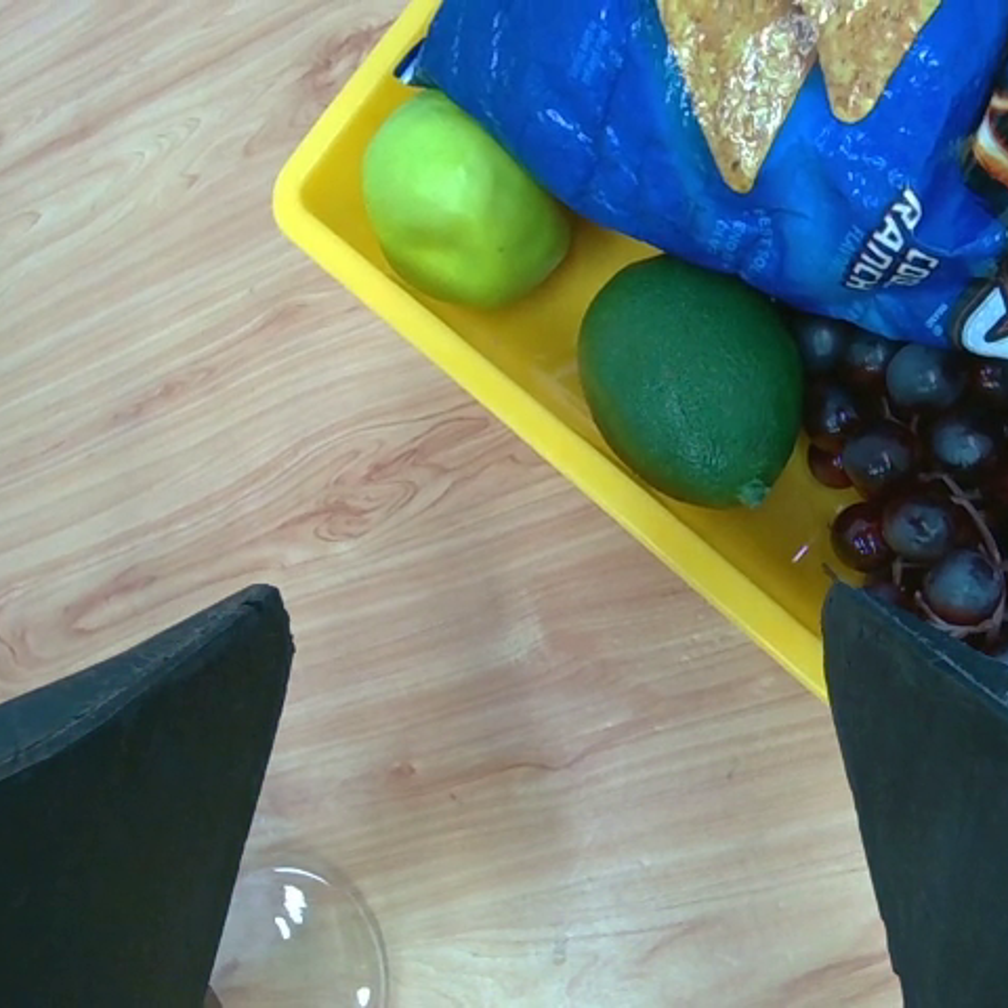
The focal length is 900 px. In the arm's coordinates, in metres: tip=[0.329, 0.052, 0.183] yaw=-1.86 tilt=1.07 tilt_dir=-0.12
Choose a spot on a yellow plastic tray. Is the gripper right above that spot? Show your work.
Yellow plastic tray: pixel (320, 215)
Where the gripper would land: (691, 630)
Error right in the image ≈ -0.114 m
Error up in the image ≈ 0.141 m
Image right, in the arm's axes = (cos(yaw), sin(yaw)) = (cos(-1.86), sin(-1.86)) = (-0.285, -0.958)
Image up, in the arm's axes = (-sin(yaw), cos(yaw)) = (0.958, -0.285)
Move = error right * image right + error up * image up = -0.114 * (-0.285, -0.958) + 0.141 * (0.958, -0.285) = (0.168, 0.069) m
Target = tip + move = (0.329, 0.052) + (0.168, 0.069) = (0.497, 0.121) m
Distance to move = sqrt(0.168^2 + 0.069^2) = 0.182 m
Lined up (within 0.02 m)? 0.182 >= 0.02, so no
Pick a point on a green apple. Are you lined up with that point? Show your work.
Green apple: pixel (469, 221)
Where the gripper would land: (691, 630)
Error right in the image ≈ -0.054 m
Error up in the image ≈ 0.127 m
Image right, in the arm's axes = (cos(yaw), sin(yaw)) = (cos(-1.86), sin(-1.86)) = (-0.285, -0.958)
Image up, in the arm's axes = (-sin(yaw), cos(yaw)) = (0.958, -0.285)
Move = error right * image right + error up * image up = -0.054 * (-0.285, -0.958) + 0.127 * (0.958, -0.285) = (0.137, 0.016) m
Target = tip + move = (0.329, 0.052) + (0.137, 0.016) = (0.466, 0.068) m
Distance to move = sqrt(0.137^2 + 0.016^2) = 0.138 m
Lined up (within 0.02 m)? 0.138 >= 0.02, so no
